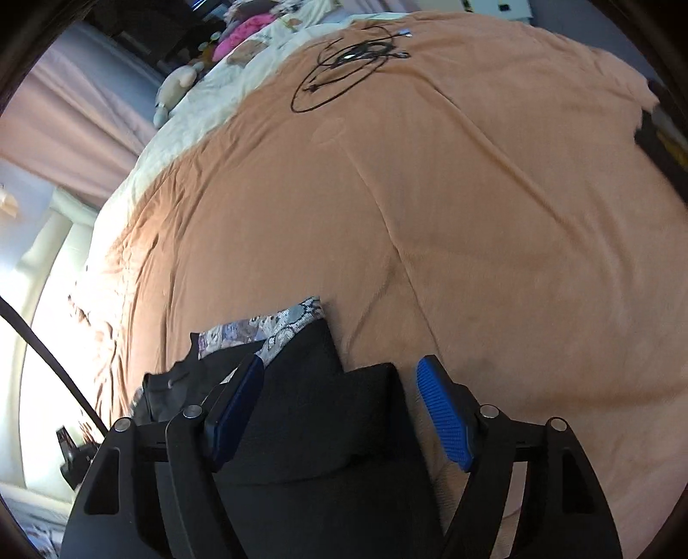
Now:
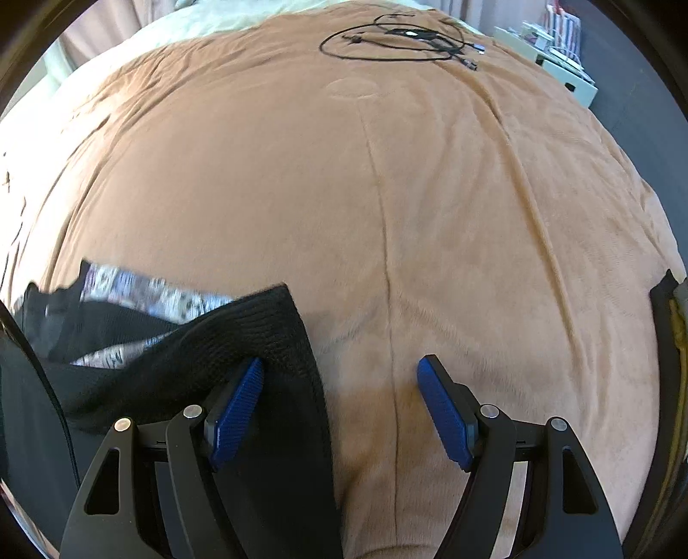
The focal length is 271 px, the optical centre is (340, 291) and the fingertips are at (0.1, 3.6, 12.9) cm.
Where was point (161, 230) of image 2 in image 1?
[247, 283]
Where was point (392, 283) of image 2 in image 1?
[398, 247]
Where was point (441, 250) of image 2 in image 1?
[424, 208]
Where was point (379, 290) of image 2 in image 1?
[391, 255]
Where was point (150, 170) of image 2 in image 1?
[220, 251]
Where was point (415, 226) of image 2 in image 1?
[401, 203]
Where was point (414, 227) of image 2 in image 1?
[400, 204]
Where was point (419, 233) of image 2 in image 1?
[406, 206]
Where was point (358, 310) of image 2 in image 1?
[381, 274]
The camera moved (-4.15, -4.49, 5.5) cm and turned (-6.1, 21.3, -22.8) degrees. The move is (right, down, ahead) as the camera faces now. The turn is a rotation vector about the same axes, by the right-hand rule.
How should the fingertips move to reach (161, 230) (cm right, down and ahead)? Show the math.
Same point in image 1: (247, 283)
Lens distortion: too large to triangulate
Estimated depth ≈ 16.2 cm
Right of the camera ≈ -13.1 cm
Down from the camera ≈ -4.4 cm
From the fingertips = (right, down, depth) - fingertips = (-13.1, -4.4, 16.2) - (0.1, 3.6, 12.9) = (-13.2, -8.0, 3.3) cm
If I closed now, would that point be between the fingertips? no
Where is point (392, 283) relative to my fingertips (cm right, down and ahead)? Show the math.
Same point in image 1: (398, 247)
Lens distortion: small
With the camera's turn undone = (398, 247) rotated by (6.1, -21.3, 22.8) degrees = (317, 225)
Shift in x = 317 - 392 = -75 px
Pixels from centre = 317 - 340 = -23 px
Depth = (focal length * move right - pixels from centre * move ahead) / shift = (271 * (-4.15) - (-23) * 5.5) / (-75) = (-1124.65 - (-126.5)) / (-75) = -998.15 / (-75) = 13.3 cm
Right of the camera = (x - centre x) * depth / focal length = (392 - 340) * 13.3 / 271 = 2.6 cm
Down from the camera = (y - centre y) * depth / focal length = (283 - 291) * 13.3 / 271 = -0.4 cm
From the fingertips = (right, down, depth) - fingertips = (2.6, -0.4, 13.3) - (0.1, 3.6, 12.9) = (2.5, -4.0, 0.4) cm
If I closed now, would that point be between the fingertips? no
